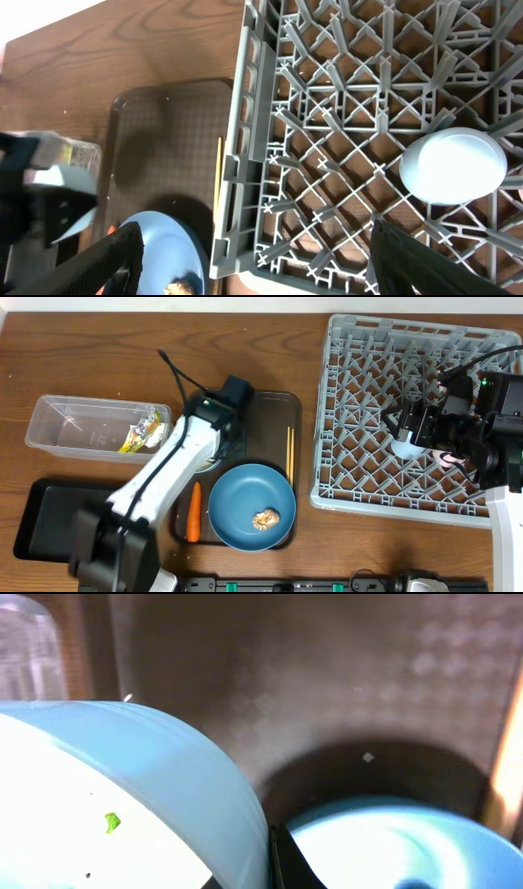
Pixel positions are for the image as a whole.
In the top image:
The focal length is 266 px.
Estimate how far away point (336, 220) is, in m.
0.329
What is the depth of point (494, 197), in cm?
26.5
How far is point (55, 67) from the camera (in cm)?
68.5
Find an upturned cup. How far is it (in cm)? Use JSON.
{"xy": [453, 167], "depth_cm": 20.6}
